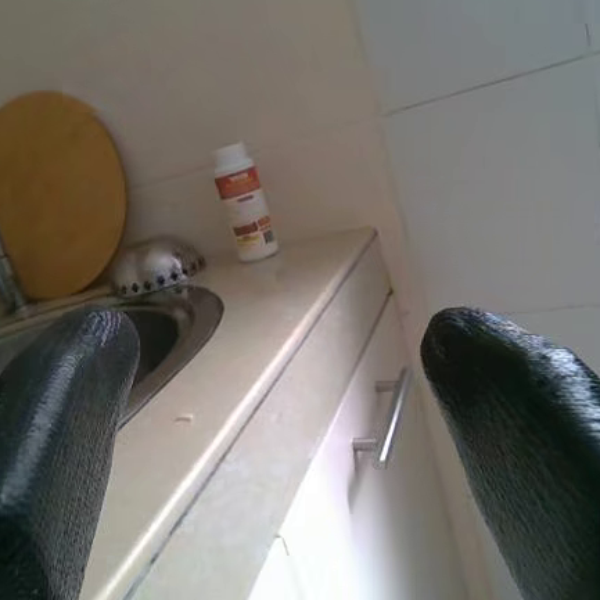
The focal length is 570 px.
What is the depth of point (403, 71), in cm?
57.6
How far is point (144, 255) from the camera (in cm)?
67.7
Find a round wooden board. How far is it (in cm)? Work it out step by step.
Location: (47, 164)
Edges: (21, 97), (93, 280)
Apparent span = √((93 − 21)² + (280 − 97)²) = 197 px
True span ≈ 28.0 cm
Depth = focal length × true span ÷ apparent span = 570 × 28.0 ÷ 197 = 81.0 cm
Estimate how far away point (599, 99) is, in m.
0.510
